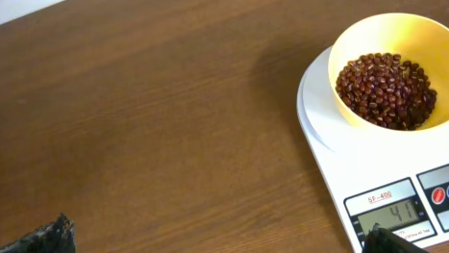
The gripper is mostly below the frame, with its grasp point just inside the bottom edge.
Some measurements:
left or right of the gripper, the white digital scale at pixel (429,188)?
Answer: Pretty sure it's right.
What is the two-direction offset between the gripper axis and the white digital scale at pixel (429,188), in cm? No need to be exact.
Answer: It's 19 centimeters right and 10 centimeters down in the gripper's frame.
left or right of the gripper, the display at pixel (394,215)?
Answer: Pretty sure it's right.
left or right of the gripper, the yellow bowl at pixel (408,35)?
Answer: Pretty sure it's right.
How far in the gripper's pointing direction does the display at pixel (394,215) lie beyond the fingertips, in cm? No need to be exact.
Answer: Roughly 16 centimeters ahead of the tips.
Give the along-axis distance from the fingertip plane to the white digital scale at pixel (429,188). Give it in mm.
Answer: Roughly 169 millimeters.
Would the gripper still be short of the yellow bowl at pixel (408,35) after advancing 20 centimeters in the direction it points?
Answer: Yes
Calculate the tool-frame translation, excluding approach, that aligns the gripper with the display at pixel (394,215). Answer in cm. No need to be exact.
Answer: In the tool frame, pointing the fingers straight at the display at pixel (394,215) calls for a shift of 16 centimeters right and 13 centimeters down.
